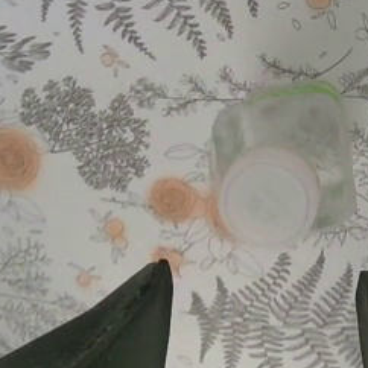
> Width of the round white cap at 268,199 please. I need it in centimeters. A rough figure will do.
3 cm
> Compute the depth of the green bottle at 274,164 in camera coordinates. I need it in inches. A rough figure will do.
7 in
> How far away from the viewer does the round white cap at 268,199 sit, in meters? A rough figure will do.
0.19 m
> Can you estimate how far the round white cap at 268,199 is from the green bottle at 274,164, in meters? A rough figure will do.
0.01 m
